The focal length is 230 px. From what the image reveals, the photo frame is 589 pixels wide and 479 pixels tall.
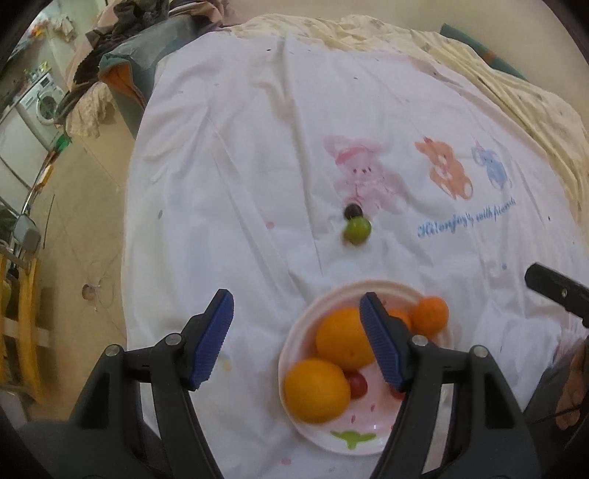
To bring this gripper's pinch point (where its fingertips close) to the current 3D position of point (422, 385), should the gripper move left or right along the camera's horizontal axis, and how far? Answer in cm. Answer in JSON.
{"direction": "right", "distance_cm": 4.0}

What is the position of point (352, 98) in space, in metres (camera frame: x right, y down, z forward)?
(0.115, -0.279, 0.388)

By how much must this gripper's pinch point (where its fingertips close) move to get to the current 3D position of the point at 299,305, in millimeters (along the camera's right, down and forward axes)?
(4, 38, 102)

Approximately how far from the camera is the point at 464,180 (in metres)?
0.32

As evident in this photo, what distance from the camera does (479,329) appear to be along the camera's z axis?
213mm

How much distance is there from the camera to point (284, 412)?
0.565 ft

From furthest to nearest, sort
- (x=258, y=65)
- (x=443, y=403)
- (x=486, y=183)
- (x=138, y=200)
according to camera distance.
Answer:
(x=258, y=65), (x=486, y=183), (x=138, y=200), (x=443, y=403)

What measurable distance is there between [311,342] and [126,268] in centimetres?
24.7

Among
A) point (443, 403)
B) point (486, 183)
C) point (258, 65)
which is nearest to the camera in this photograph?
point (443, 403)

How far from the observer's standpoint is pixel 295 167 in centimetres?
30.3

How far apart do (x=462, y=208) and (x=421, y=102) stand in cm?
28.9

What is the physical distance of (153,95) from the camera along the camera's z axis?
0.27 meters

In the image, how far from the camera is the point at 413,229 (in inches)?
11.07

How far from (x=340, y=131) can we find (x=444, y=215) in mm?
215

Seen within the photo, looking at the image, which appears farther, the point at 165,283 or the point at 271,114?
the point at 271,114

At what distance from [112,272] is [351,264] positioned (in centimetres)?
95.2

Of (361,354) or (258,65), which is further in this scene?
(258,65)

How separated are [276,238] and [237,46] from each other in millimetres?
565

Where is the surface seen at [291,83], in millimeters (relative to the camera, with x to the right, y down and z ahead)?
(-9, -280, 347)

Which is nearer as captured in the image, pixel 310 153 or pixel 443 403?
pixel 443 403

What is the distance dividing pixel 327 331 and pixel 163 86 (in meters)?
0.44

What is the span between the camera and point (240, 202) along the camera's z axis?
0.888 feet

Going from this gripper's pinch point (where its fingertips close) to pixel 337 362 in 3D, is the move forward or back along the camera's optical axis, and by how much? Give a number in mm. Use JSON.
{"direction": "forward", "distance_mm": 47}

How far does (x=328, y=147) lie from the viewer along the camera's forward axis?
0.33m

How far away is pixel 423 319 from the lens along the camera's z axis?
191 millimetres

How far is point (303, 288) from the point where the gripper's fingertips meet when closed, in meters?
0.11

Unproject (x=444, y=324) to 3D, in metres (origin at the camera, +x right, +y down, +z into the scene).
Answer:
(0.154, 0.091, 0.186)
